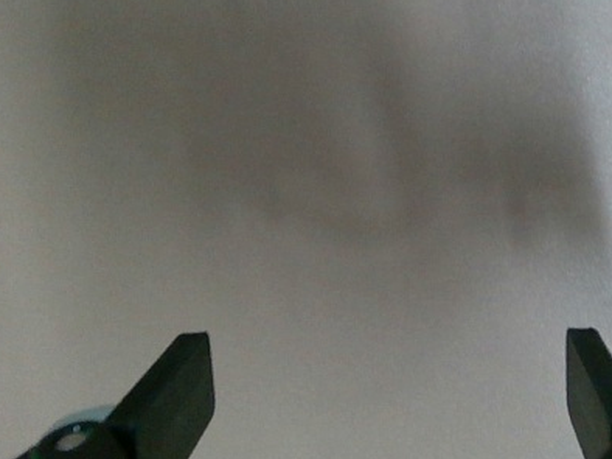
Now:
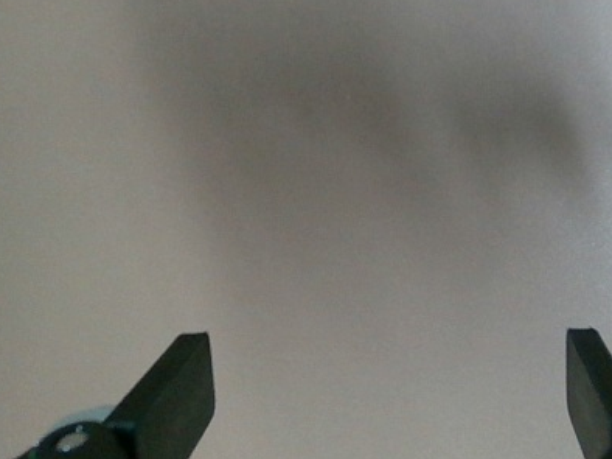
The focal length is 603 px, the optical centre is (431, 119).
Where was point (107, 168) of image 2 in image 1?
out of view
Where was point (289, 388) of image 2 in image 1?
[231, 215]
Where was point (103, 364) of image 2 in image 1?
out of view
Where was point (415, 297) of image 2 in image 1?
[433, 106]
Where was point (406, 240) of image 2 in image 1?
[433, 23]
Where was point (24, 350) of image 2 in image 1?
out of view
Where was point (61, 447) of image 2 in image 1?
on the gripper
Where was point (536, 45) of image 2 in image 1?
out of view
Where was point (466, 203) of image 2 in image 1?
out of view
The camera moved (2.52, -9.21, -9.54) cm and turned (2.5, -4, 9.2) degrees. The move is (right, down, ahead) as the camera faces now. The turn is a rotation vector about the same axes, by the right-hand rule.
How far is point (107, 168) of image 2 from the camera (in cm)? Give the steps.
Match in image 1: out of view, so can't triangulate
Estimated depth ≈ 36.2 cm
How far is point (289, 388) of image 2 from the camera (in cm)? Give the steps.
Match in image 1: (231, 215)
Lens distortion: small
Corrected for the turn = (231, 215) rotated by (-2.5, 4, -9.2) degrees = (295, 267)
Disparity in y = 267 - 388 = -121 px
Pixels from centre = 267 - 119 = 148 px
Depth = (focal length × move down - pixels from centre × move ahead) / disparity = (603 × (-9.21) - 148 × (-9.54)) / (-121) = (-5553.63 - (-1411.92)) / (-121) = -4141.71 / (-121) = 34.2 cm
